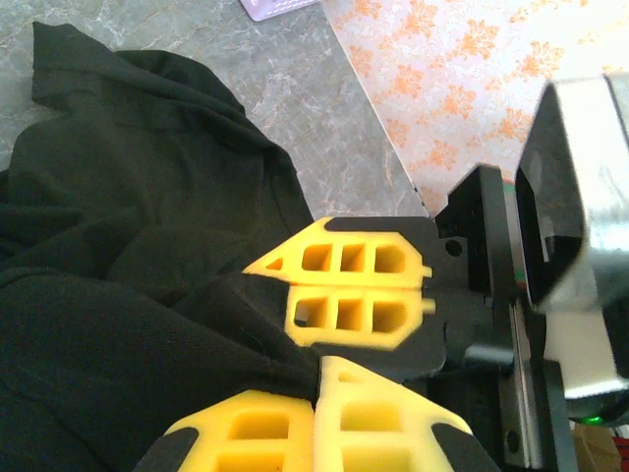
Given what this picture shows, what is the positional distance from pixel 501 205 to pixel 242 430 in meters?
0.11

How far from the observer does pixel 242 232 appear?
35.5 centimetres

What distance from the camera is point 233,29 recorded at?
0.45 meters

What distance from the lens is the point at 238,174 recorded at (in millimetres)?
377

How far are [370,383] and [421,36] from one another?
0.66 metres

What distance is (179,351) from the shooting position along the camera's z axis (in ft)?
0.28

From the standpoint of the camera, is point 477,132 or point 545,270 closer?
point 545,270

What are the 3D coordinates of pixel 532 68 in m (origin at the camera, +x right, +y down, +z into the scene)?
(0.320, -0.242, 0.550)

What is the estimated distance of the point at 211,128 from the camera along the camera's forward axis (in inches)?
14.17

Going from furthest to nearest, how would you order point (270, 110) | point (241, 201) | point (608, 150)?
1. point (270, 110)
2. point (241, 201)
3. point (608, 150)

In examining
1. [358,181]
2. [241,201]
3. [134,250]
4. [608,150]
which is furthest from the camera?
[358,181]

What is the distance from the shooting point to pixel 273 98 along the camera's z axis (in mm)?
469

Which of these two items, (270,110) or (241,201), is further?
(270,110)

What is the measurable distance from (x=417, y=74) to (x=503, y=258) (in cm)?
59.7

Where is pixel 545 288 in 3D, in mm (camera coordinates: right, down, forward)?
(63, 14, 102)

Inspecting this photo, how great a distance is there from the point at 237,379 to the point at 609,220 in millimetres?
79

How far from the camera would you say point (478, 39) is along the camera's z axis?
1.867 ft

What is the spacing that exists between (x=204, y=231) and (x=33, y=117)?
0.15m

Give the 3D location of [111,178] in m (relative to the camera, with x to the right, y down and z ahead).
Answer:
(-0.144, -0.043, 0.280)

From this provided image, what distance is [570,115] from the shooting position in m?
0.08

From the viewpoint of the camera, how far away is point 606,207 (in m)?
0.07

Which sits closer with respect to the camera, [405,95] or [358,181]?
[358,181]
